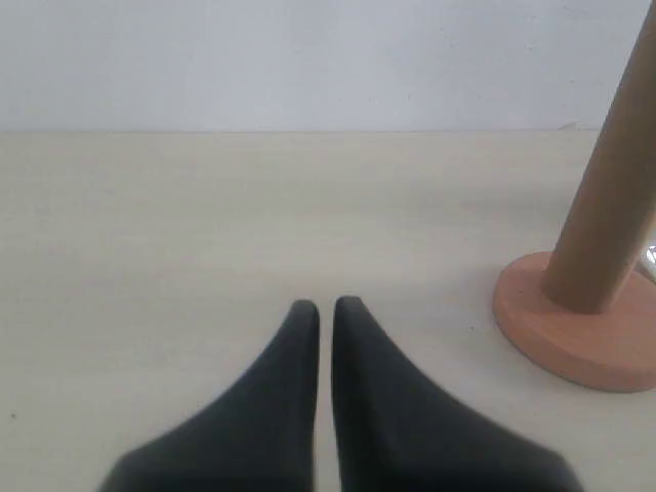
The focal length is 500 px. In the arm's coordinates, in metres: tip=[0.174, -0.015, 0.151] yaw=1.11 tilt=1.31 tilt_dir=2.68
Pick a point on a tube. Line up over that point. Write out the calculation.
Tube: pixel (610, 195)
Going straight down, the gripper lands: below the image
Error right in the image: about 0.171 m
Error up in the image: about 0.183 m
Image right, in the arm's axes = (cos(yaw), sin(yaw)) = (cos(1.11), sin(1.11)) = (0.445, 0.896)
Image up, in the arm's axes = (-sin(yaw), cos(yaw)) = (-0.896, 0.445)
Move = error right * image right + error up * image up = 0.171 * (0.445, 0.896) + 0.183 * (-0.896, 0.445) = (-0.088, 0.235) m
Target = tip + move = (0.174, -0.015) + (-0.088, 0.235) = (0.086, 0.220) m
Distance to move = sqrt((-0.088)^2 + 0.235^2) = 0.251 m
Lined up already (within 0.02 m)? 0.251 >= 0.02, so no
